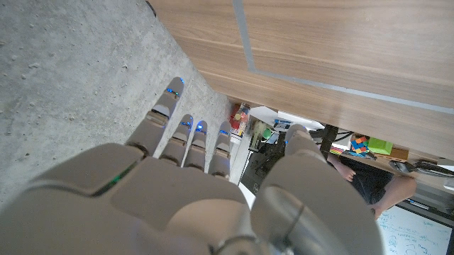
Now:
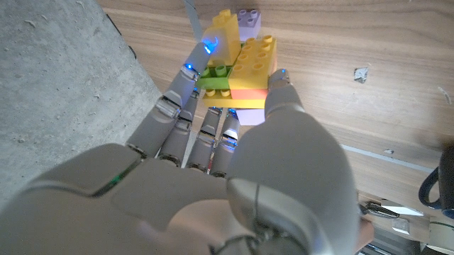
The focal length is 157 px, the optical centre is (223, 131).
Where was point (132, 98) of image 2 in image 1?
[158, 64]
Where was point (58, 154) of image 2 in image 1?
[104, 127]
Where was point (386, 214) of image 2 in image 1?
[440, 173]
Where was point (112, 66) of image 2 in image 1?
[133, 30]
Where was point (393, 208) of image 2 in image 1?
[451, 167]
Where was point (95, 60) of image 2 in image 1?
[115, 25]
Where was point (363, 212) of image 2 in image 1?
[409, 170]
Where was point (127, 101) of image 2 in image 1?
[153, 68]
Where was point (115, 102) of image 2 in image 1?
[143, 70]
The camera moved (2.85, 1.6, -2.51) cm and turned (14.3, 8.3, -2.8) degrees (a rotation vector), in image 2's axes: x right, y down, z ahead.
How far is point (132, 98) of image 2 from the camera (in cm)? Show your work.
Same point in image 1: (158, 64)
Lens distortion: small, but non-square pixels can throw off triangulation
Estimated depth ≈ 45.8 cm
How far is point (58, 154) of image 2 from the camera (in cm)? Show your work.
Same point in image 1: (104, 127)
Lens distortion: small
Without the rotation = (104, 127) rotated by (-14.3, -8.3, 2.8) degrees = (59, 162)
Shift in y = 162 − 154 = 8 px, too small to triangulate
Estimated depth ≈ 32.9 cm
